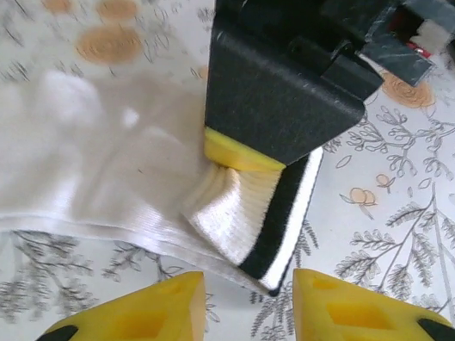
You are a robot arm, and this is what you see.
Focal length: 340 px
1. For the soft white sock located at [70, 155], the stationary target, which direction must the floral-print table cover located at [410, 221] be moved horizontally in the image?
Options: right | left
left
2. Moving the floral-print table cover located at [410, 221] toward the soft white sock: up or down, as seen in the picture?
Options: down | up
up
